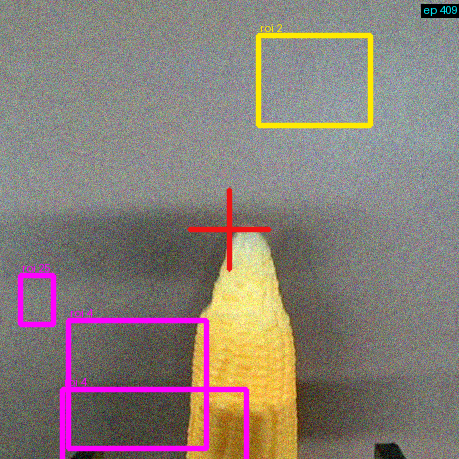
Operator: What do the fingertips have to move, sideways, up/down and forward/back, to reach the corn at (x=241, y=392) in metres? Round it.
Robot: Right 0.00 meters, up 0.02 meters, back 0.00 meters.
